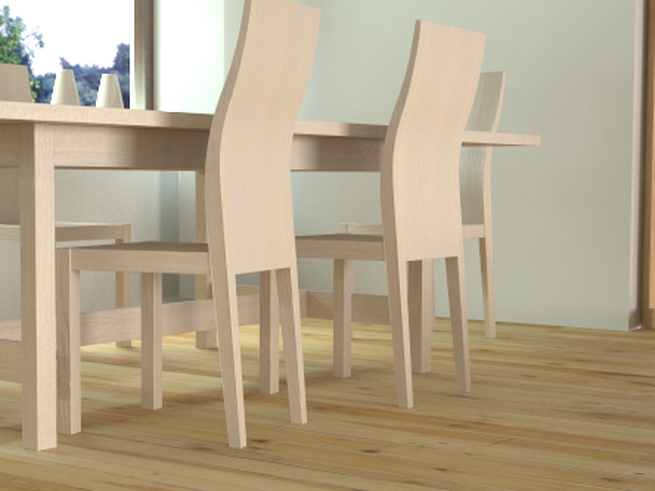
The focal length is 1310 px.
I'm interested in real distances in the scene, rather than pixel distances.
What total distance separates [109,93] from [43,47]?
0.41m

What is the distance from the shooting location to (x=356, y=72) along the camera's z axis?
235 inches

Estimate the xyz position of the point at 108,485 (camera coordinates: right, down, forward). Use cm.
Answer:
(-43, 47, 257)

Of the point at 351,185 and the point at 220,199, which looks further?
the point at 351,185

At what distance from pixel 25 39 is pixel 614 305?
2911 mm

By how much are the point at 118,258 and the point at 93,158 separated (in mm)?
236

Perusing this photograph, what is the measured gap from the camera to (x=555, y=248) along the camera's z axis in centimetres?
542

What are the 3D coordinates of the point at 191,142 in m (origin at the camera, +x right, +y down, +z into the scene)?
(-0.34, -0.25, 3.24)

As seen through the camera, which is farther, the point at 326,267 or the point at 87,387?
the point at 326,267

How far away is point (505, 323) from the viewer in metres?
5.50

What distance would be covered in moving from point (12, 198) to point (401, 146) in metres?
1.84

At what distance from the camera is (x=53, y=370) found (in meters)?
2.92

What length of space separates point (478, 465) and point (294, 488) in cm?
44

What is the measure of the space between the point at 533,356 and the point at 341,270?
90 centimetres

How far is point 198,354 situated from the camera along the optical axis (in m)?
4.49

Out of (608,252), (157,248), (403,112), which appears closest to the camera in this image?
(157,248)

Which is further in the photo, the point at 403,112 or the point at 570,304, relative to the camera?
the point at 570,304

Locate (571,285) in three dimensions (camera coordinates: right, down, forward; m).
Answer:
(1.01, 0.17, 5.38)

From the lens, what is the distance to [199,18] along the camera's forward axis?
594 cm

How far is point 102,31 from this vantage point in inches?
253

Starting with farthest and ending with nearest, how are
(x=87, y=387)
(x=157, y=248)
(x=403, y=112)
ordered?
(x=87, y=387)
(x=403, y=112)
(x=157, y=248)

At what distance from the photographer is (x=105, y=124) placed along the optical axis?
9.52ft

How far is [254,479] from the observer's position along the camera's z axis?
2622mm
